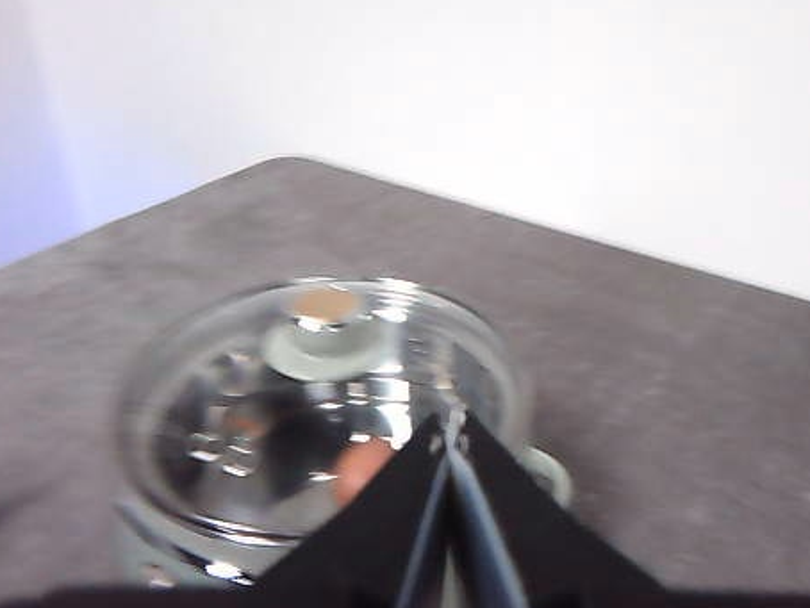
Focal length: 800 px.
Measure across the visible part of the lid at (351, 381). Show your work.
True size ~ 23.2 cm
Edges: (128, 472), (488, 326)
Size in pixels = sqrt((488 - 128)**2 + (472 - 326)**2) = 388 px
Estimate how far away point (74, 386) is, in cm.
70.9
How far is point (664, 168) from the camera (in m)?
0.855
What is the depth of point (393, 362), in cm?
54.9
